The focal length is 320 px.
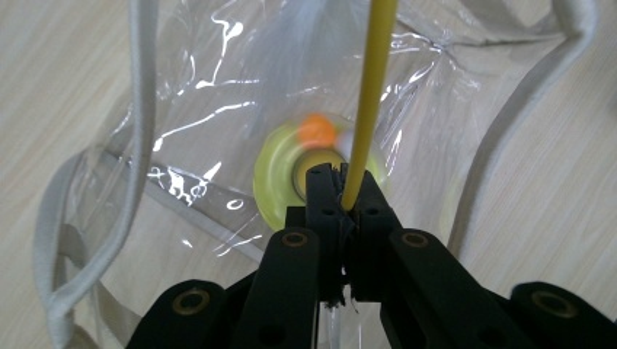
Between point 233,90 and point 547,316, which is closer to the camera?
point 547,316

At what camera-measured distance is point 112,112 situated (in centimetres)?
26.5

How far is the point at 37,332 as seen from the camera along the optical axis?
0.867 ft

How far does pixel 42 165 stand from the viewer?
26.4 centimetres

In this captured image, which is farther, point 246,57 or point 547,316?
point 246,57

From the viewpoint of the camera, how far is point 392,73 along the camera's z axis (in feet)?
0.890

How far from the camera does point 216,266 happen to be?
0.269 meters

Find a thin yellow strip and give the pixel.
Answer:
[370, 93]

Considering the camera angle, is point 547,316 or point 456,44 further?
point 456,44

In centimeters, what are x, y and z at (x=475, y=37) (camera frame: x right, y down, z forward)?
(14.6, -12.1, 27.5)

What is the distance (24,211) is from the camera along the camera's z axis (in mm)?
264

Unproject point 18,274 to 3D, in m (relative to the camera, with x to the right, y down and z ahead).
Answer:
(-0.244, 0.083, 0.264)

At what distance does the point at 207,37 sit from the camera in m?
0.267

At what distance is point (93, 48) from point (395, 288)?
0.309m

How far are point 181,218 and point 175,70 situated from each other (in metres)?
0.126

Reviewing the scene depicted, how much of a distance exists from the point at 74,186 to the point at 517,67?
396mm

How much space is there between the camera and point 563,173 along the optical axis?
0.280m

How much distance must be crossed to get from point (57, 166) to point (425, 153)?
0.314 meters
